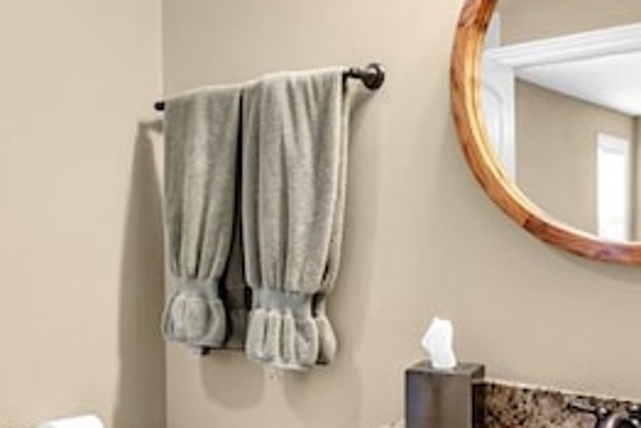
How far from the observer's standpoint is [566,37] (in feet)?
4.67

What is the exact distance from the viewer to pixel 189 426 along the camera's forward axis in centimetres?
203

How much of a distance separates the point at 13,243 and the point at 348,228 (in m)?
0.78

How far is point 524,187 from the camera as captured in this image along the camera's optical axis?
144 centimetres

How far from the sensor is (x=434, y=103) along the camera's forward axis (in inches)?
61.8

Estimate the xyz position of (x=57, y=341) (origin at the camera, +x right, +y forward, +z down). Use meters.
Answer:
(-0.64, 1.88, 0.31)

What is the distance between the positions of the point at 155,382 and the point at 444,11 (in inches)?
47.9

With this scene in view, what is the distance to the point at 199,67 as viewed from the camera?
2.04 metres

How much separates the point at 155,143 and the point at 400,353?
0.93 m

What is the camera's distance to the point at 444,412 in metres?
1.36

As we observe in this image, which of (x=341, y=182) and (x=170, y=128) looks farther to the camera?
(x=170, y=128)

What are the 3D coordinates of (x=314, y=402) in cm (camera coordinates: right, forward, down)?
(-1, 176, 44)

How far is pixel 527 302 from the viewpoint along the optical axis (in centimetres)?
143

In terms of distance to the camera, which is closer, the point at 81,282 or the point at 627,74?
the point at 627,74

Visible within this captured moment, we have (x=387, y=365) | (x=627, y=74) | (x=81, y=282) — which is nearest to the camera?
(x=627, y=74)

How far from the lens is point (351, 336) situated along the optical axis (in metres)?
1.69

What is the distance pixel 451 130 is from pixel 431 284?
312mm

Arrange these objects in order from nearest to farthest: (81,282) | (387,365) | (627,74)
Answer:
(627,74)
(387,365)
(81,282)

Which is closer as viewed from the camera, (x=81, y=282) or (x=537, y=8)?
(x=537, y=8)

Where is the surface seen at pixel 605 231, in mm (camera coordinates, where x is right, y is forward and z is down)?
(496, 1339, 32)

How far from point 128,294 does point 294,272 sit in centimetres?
59

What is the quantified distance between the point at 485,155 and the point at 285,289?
53 centimetres

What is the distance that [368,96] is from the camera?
1.68 meters
